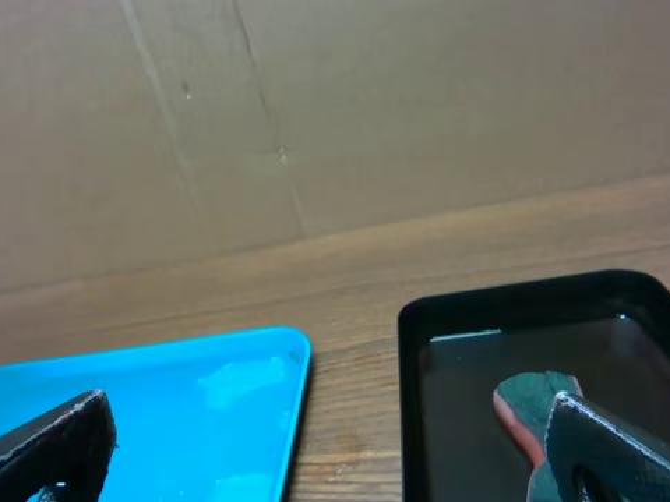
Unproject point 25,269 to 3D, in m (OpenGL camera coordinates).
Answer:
(-0.523, -0.032, -0.752)

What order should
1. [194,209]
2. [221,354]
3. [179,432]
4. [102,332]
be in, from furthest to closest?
[194,209]
[102,332]
[221,354]
[179,432]

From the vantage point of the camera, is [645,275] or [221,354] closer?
[645,275]

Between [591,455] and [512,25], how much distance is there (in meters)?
0.54

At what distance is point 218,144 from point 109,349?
0.29 metres

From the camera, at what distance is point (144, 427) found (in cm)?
37.8

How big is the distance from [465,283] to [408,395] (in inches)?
6.62

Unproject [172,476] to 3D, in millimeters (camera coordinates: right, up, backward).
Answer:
(-117, -162, -323)

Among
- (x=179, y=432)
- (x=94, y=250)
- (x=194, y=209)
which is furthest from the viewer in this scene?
(x=94, y=250)

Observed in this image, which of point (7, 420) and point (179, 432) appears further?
point (7, 420)

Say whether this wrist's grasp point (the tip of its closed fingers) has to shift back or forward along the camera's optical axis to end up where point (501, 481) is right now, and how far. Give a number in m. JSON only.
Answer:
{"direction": "forward", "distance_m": 0.166}

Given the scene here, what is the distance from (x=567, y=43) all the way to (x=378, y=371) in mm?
425

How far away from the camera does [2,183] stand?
68.2 cm

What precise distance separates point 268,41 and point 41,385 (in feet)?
1.53

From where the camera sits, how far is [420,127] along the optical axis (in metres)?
0.57

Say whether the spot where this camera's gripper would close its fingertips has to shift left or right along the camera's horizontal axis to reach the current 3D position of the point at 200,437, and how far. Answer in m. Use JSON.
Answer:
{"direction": "left", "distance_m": 0.104}

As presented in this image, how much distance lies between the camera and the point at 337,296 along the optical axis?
1.614 feet

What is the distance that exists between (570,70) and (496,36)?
95 mm

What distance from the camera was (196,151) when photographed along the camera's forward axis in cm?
62.1

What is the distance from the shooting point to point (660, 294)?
0.31m

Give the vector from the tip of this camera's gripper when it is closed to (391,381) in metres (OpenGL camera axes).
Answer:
(0.046, -0.069, -0.264)

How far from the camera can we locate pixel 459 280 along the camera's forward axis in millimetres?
461

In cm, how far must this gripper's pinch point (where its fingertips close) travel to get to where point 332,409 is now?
26.6

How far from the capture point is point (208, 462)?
1.071 ft

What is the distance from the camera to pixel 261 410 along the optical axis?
1.187 ft

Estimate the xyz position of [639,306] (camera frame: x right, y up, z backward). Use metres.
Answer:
(0.225, -0.041, -0.335)
